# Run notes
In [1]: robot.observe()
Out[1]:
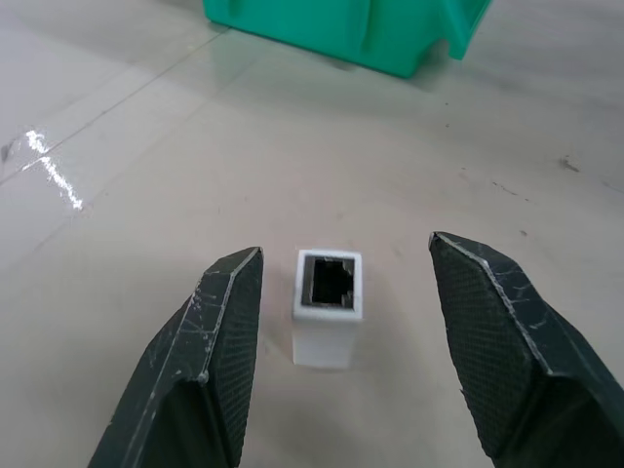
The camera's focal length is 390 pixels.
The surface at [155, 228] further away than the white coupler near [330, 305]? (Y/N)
Y
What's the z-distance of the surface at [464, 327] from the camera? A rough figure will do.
81 millimeters
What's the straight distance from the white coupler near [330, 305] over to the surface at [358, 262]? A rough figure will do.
12 millimeters
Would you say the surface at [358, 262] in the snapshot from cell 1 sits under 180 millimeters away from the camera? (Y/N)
Y
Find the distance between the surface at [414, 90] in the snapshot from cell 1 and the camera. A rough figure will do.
198 millimeters
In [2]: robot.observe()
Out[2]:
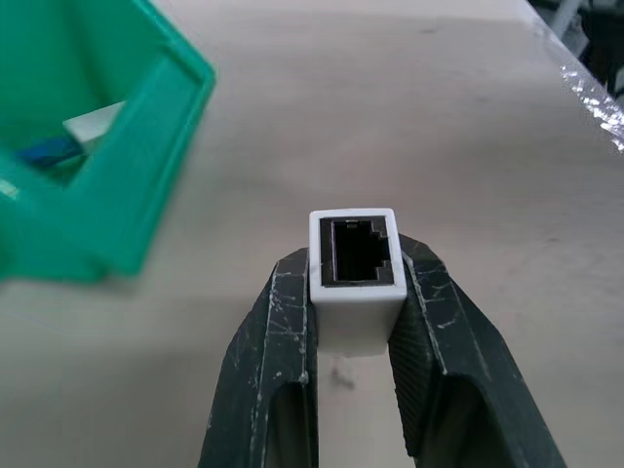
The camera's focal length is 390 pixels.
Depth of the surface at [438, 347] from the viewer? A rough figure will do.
60 millimeters
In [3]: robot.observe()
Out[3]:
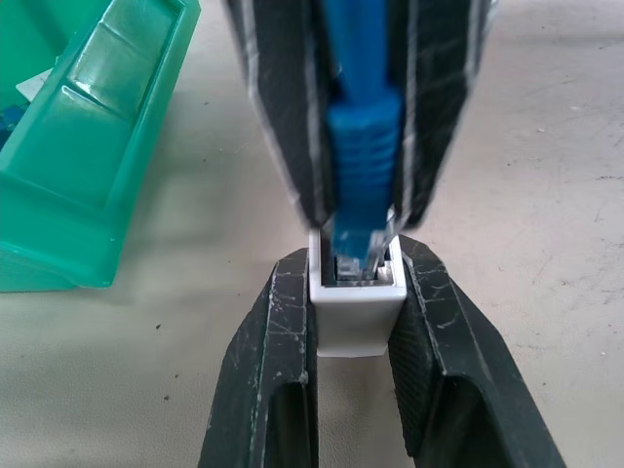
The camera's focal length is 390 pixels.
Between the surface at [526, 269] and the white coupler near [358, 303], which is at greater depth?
the surface at [526, 269]
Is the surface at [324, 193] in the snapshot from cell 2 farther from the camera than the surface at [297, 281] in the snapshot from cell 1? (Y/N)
Y
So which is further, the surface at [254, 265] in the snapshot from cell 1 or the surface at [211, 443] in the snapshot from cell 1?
the surface at [254, 265] in the snapshot from cell 1
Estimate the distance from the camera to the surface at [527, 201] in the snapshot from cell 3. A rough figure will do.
111 millimeters
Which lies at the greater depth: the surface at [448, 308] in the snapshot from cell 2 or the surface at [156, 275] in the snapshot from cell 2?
the surface at [156, 275] in the snapshot from cell 2
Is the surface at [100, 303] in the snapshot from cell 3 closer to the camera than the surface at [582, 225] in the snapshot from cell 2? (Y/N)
Y
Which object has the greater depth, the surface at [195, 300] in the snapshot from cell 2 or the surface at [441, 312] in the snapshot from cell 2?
the surface at [195, 300] in the snapshot from cell 2
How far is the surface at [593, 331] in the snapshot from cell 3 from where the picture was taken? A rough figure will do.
89 millimeters
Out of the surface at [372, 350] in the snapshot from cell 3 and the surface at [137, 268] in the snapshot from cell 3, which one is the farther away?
the surface at [137, 268] in the snapshot from cell 3
